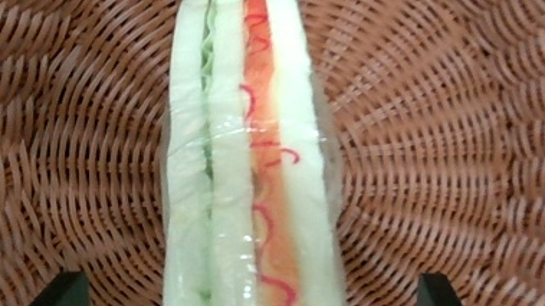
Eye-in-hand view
How far should you strafe to line up with the basket at x=482, y=40? Measure in inches.
3.7 in to the right
How far in the gripper's pointing direction does the basket at x=482, y=40 lie beyond the fingertips? Measure in inches.
3.7 in
How far is the basket at x=482, y=40 displaced vertically from the end effector's aim, in the end effector frame? Measure in inches.
2.6 in up
